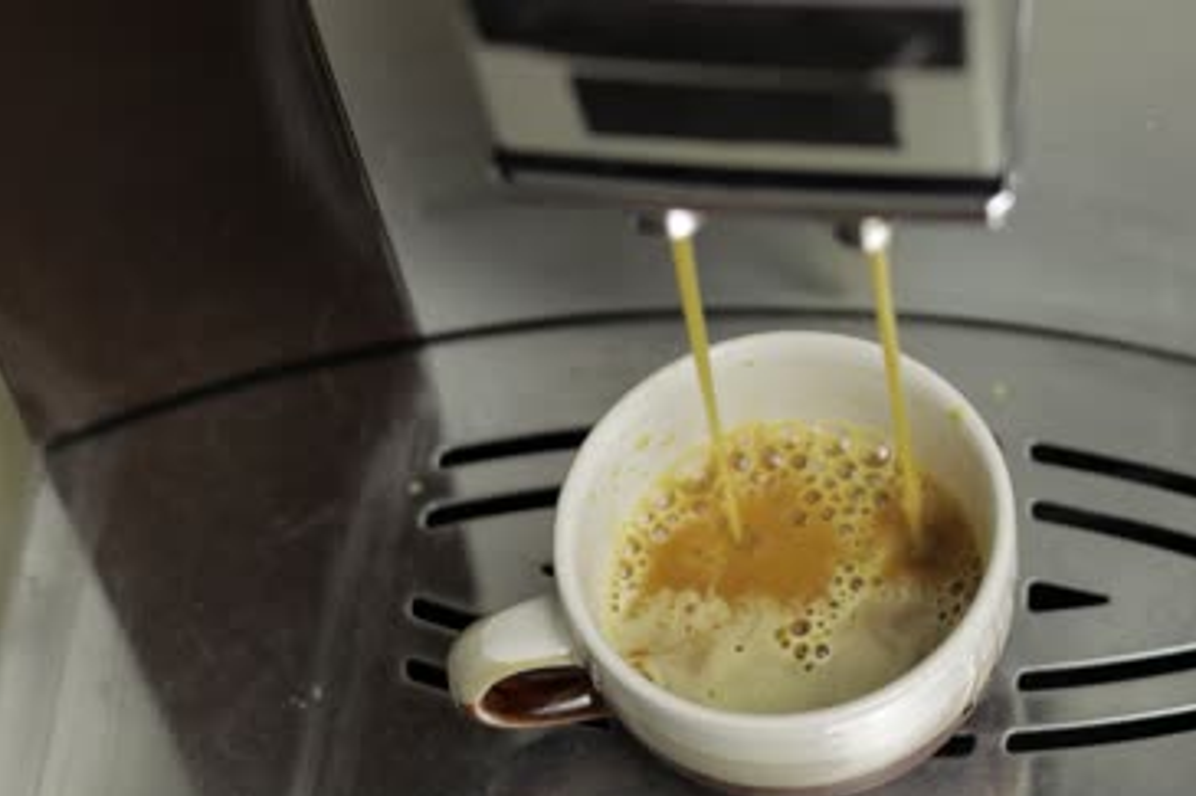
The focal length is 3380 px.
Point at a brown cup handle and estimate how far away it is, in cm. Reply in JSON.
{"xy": [522, 669], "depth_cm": 59.4}
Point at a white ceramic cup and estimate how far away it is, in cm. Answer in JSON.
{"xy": [712, 738], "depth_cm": 57.2}
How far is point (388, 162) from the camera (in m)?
0.623
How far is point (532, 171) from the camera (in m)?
0.494
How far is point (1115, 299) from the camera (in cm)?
62.5
